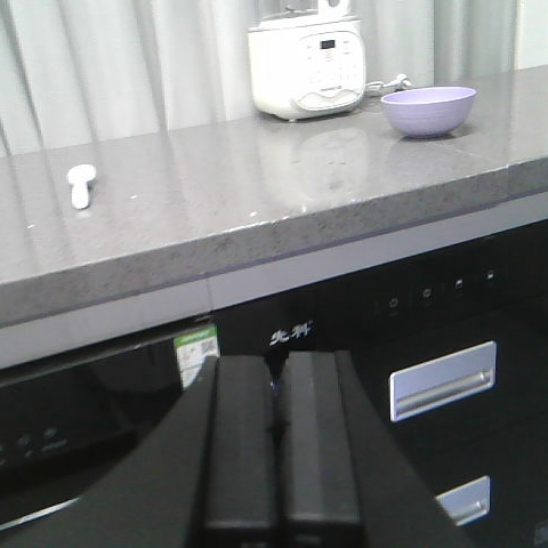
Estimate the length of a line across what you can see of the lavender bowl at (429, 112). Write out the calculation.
Physical size ≈ 11.7 cm
Opposite edges: (385, 112), (468, 112)
Apparent size = 468 - 385 = 83 px
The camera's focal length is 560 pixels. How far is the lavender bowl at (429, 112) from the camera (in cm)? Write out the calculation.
Distance from the camera = focal length × physical size / apparent size = 560 × 11.7 / 83 = 78.9 cm
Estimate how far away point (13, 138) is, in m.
1.075
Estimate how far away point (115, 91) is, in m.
1.117
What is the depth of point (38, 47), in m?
1.038
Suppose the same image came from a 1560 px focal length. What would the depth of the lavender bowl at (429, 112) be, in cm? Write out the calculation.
Distance from the camera = focal length × physical size / apparent size = 1560 × 11.7 / 83 = 219.9 cm
